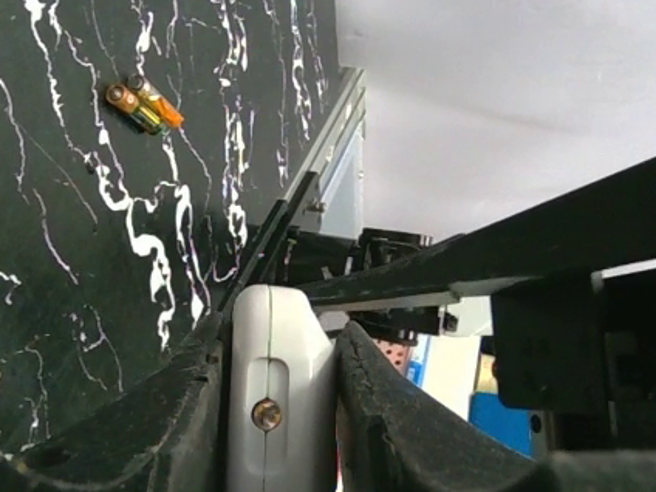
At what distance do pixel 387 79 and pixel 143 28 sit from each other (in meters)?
0.472

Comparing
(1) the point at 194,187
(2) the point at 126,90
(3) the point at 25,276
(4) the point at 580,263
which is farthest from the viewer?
(1) the point at 194,187

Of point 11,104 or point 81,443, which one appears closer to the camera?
point 81,443

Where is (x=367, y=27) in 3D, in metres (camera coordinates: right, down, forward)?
(0.042, -0.235, 0.722)

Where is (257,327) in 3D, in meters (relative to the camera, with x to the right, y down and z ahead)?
(-0.012, 0.014, 0.116)

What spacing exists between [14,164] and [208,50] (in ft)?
0.571

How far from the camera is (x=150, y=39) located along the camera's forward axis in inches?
13.01

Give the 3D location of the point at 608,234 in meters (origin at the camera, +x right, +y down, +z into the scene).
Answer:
(0.067, -0.003, 0.164)

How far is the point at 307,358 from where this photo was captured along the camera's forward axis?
0.115 metres

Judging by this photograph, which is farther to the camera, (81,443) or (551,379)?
(551,379)

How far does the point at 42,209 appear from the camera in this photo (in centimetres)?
26.8

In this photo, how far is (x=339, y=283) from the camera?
0.667 ft

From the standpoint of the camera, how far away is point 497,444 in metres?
0.078

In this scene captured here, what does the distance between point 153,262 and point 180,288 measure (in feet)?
0.134

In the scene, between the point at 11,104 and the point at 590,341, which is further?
the point at 11,104

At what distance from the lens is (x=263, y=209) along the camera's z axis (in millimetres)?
529

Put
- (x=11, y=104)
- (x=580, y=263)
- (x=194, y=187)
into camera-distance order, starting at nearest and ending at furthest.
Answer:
(x=580, y=263) < (x=11, y=104) < (x=194, y=187)

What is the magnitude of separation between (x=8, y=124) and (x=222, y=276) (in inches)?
9.20

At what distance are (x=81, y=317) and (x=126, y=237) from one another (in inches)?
1.94

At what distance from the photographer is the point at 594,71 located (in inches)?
27.03

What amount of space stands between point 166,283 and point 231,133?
118 millimetres

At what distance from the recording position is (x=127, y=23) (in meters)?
0.308

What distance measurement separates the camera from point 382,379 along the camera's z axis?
10.4 cm
